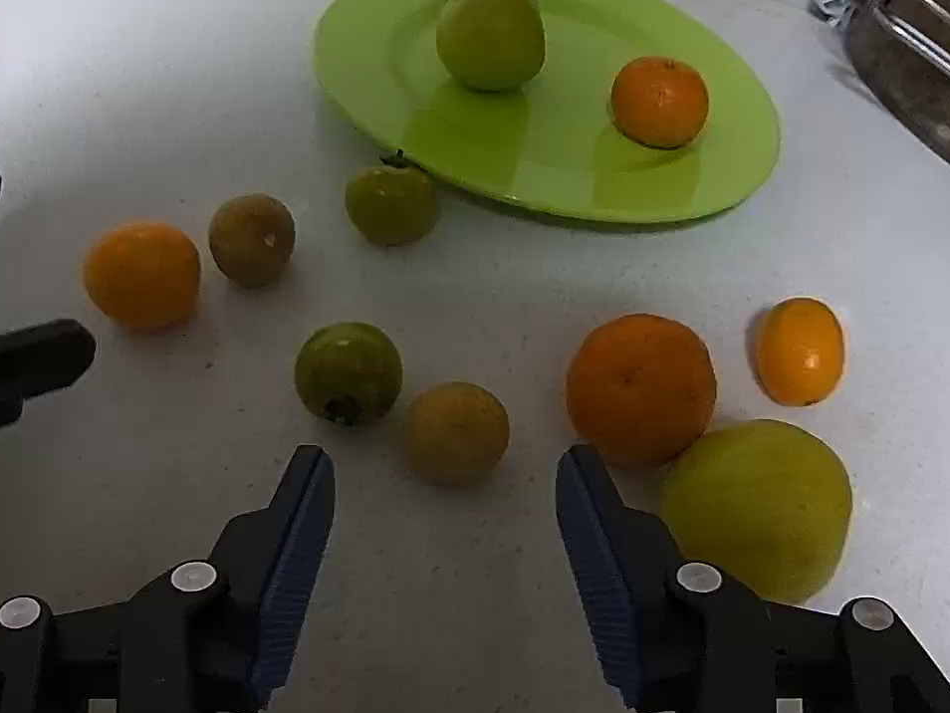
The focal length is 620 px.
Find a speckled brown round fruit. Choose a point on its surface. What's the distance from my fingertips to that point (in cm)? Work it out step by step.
Where the fingertips would meet: pixel (449, 462), depth ≈ 12.9 cm
Speckled brown round fruit: pixel (250, 232), depth ≈ 17.8 cm
Forward = object depth - fingertip depth = 17.8 - 12.9 = 4.9 cm
Right of the fingertips ≈ -6.0 cm
Down from the fingertips ≈ -5.5 cm
Straight-line distance = √(forward² + right² + down²) = √(4.9² + (-6.0)² + (-5.5)²) = 9.5 cm
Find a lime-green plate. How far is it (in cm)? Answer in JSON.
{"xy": [544, 146], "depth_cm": 24.3}
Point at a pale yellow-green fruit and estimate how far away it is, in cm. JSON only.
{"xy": [760, 497], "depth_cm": 11.8}
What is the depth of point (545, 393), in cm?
18.0
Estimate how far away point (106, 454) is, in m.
0.153
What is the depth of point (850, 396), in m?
0.188
